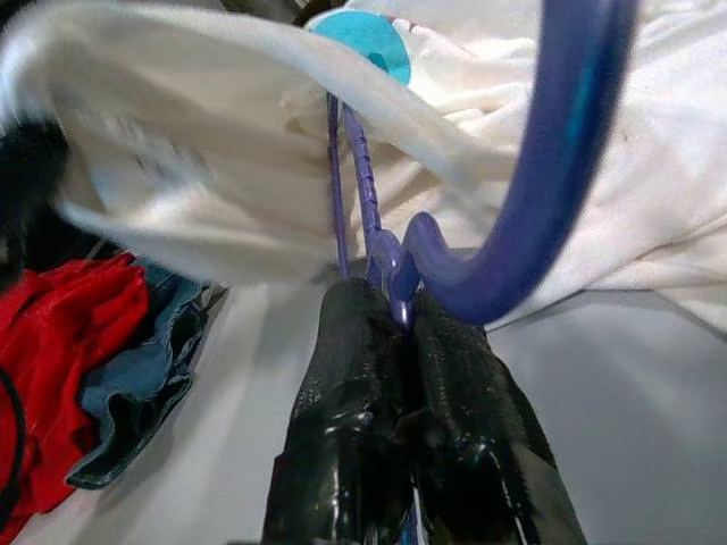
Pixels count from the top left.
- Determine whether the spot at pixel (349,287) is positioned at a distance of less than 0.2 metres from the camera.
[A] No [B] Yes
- [B]
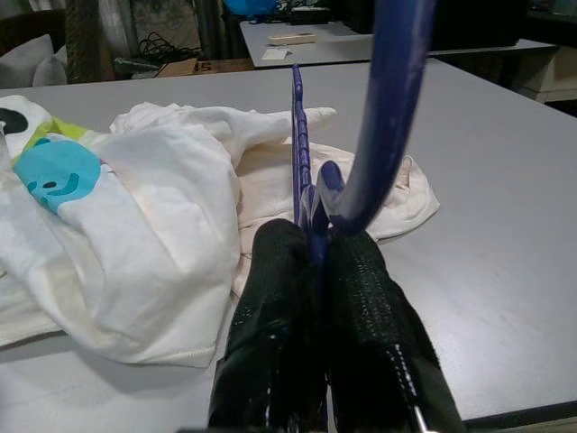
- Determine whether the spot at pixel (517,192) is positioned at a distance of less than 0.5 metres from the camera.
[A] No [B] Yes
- [B]
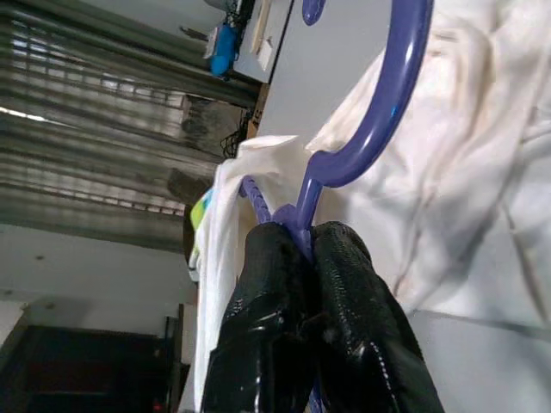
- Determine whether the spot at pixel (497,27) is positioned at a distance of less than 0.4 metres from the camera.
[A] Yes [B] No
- [A]
